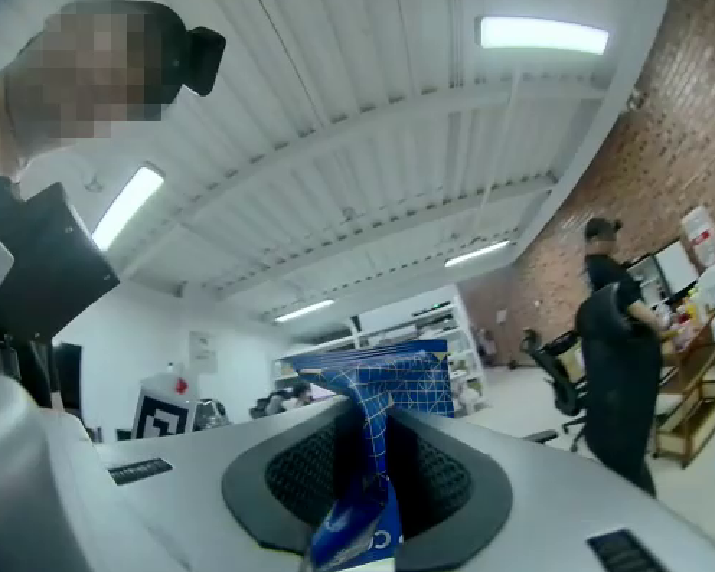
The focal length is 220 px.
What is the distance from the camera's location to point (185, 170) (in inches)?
92.88

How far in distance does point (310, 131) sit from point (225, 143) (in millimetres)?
1091

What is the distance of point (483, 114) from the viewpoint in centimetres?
244.5

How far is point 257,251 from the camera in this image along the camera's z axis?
4.52m

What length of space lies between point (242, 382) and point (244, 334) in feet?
4.98

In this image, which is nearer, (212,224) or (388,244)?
(212,224)

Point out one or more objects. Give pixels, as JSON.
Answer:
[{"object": "flat blue printed packet", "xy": [374, 421]}]

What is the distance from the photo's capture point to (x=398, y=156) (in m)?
3.12

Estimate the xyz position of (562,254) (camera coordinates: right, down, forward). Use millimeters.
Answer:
(4946, -813, 4020)

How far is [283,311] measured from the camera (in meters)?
7.62

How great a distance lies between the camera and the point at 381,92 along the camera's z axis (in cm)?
209.0

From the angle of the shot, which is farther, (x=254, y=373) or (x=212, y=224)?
(x=254, y=373)

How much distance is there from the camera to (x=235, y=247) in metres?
4.19

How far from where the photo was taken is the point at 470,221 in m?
5.09

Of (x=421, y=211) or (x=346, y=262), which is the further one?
(x=346, y=262)

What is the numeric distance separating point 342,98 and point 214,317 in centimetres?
595.1

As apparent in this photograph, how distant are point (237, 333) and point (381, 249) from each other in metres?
4.98

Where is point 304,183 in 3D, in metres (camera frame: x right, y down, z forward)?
(-0.852, -1.649, 3.287)
